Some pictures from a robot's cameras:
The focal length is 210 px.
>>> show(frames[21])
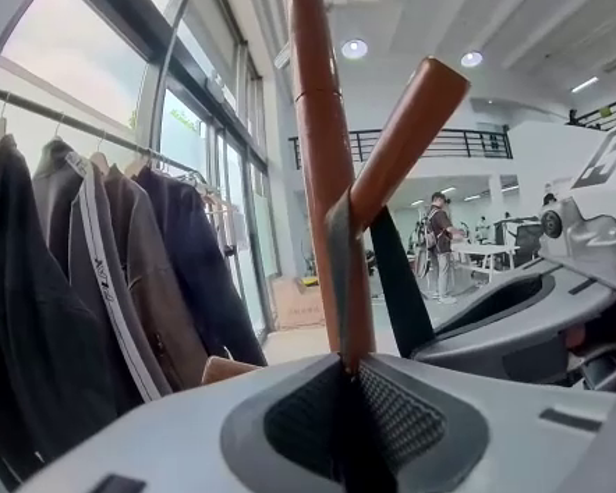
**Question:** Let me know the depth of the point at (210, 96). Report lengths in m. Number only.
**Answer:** 1.65

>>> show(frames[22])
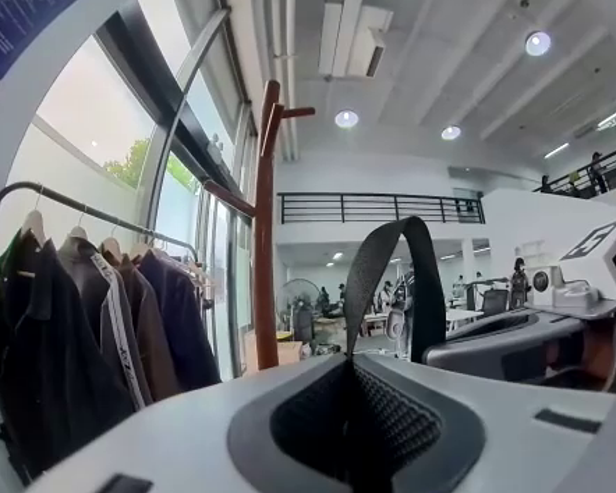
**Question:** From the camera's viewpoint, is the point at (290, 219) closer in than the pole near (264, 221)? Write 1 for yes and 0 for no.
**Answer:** 0

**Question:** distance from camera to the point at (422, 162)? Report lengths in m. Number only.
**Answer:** 5.19

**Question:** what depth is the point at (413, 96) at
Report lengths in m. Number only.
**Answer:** 3.96

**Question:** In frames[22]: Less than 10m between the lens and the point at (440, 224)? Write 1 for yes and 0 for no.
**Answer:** 1

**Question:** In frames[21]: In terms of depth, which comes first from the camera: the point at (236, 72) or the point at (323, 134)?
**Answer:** point at (323, 134)

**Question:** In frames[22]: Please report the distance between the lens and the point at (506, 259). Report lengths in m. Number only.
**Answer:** 4.10

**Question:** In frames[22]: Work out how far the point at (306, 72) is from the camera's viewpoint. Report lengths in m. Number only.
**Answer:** 3.53

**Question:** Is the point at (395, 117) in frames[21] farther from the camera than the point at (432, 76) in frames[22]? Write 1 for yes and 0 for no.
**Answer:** 0

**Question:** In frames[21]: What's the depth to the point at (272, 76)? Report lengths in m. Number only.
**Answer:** 3.52

